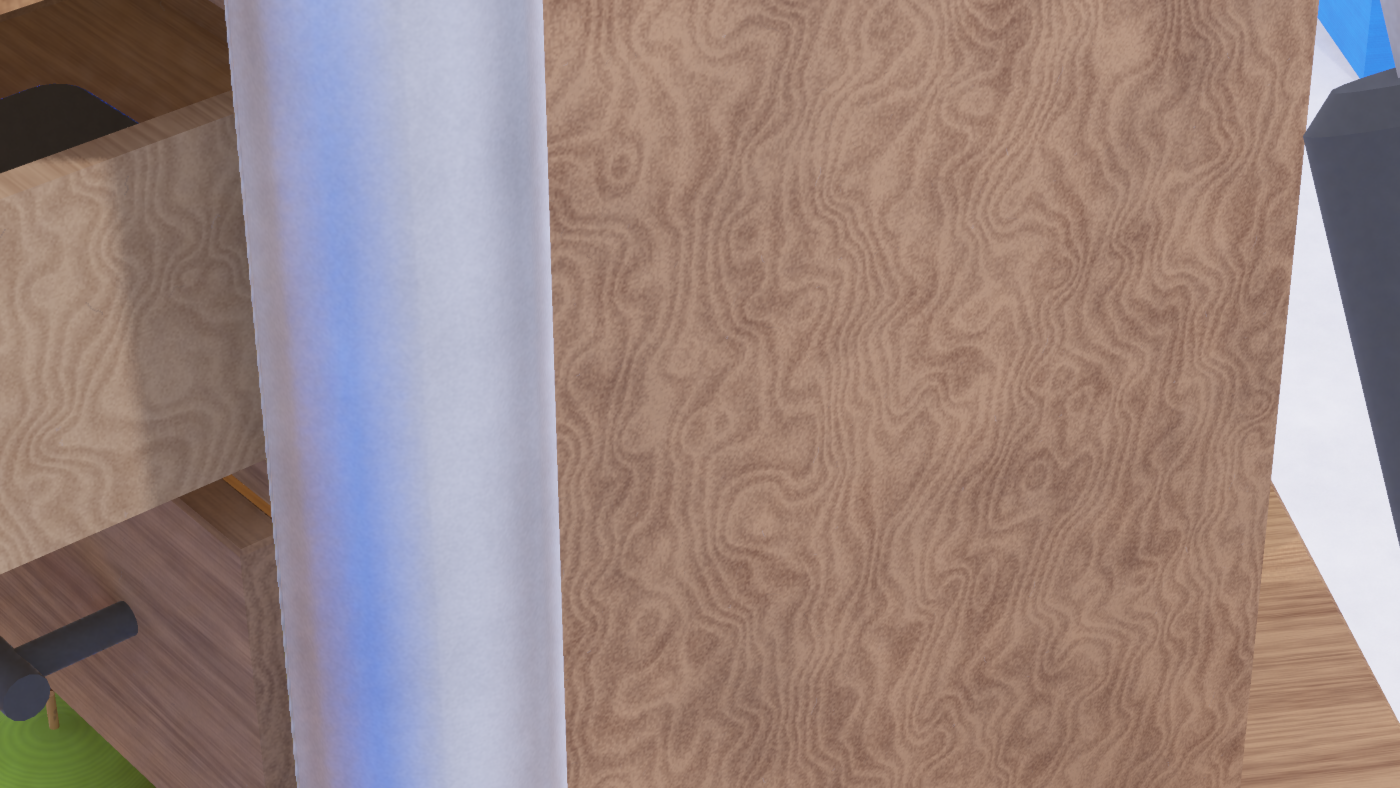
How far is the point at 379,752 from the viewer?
1.764ft

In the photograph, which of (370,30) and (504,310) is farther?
(504,310)

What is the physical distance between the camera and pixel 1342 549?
80.72 inches

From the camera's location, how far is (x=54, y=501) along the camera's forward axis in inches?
23.74

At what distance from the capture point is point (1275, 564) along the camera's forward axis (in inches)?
39.05

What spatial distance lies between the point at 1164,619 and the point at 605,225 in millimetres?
246

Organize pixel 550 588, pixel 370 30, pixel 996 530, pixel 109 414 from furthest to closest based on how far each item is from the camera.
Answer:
pixel 996 530 → pixel 109 414 → pixel 550 588 → pixel 370 30

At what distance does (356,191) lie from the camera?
477 millimetres

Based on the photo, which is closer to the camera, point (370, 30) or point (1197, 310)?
point (370, 30)

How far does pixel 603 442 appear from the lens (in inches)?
25.81

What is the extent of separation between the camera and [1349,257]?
0.884 ft

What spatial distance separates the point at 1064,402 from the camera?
2.461 feet

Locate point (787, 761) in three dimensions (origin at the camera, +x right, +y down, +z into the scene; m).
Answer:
(0.020, 0.083, 0.740)

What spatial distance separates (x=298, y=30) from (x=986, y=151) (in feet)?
0.84

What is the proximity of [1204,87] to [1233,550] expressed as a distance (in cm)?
14.2

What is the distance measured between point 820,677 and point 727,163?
0.14m

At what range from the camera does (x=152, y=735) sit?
70.7 centimetres

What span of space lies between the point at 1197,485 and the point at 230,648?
0.26m

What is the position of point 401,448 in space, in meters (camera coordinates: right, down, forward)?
(-0.046, 0.008, 0.503)

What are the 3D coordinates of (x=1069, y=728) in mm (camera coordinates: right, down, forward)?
(91, 82, 809)

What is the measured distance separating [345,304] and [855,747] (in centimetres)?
29.6

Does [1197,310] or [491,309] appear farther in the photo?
[1197,310]

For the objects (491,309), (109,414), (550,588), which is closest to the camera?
(491,309)
